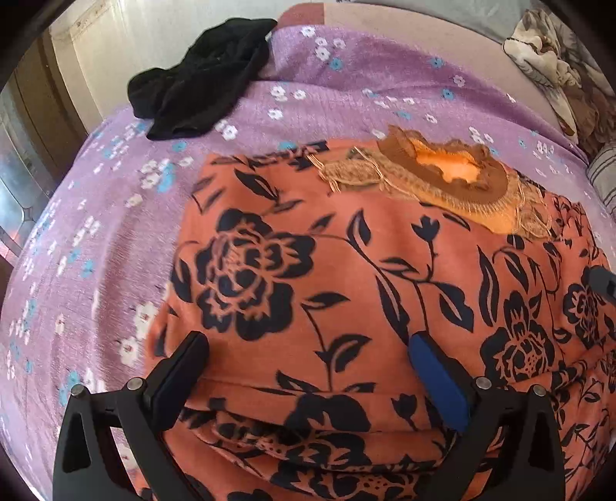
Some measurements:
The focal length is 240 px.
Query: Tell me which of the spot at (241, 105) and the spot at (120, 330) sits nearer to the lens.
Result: spot at (120, 330)
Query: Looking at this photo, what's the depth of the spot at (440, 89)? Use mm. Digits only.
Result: 286
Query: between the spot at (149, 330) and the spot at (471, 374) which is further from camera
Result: spot at (149, 330)
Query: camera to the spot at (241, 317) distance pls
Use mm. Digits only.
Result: 114
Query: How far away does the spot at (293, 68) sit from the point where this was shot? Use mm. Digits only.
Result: 301
